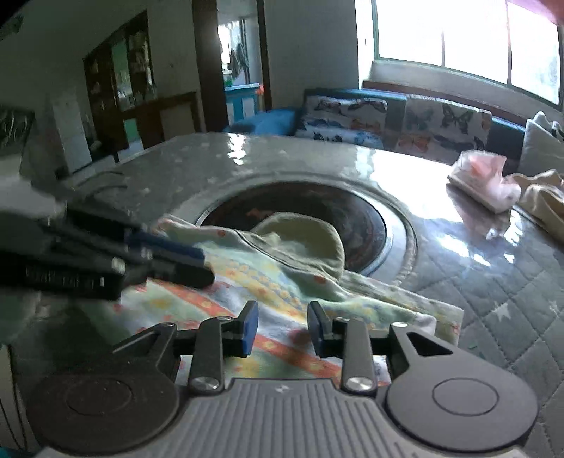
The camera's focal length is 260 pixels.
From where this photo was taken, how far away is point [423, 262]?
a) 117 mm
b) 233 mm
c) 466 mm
b) 233 mm
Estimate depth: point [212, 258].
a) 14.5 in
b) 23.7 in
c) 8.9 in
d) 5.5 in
c) 8.9 in
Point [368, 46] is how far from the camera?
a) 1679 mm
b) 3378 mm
a) 1679 mm
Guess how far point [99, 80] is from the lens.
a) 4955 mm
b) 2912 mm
b) 2912 mm
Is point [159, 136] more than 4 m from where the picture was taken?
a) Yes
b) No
b) No
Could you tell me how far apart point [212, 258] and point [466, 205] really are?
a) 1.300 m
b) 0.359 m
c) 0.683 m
b) 0.359 m
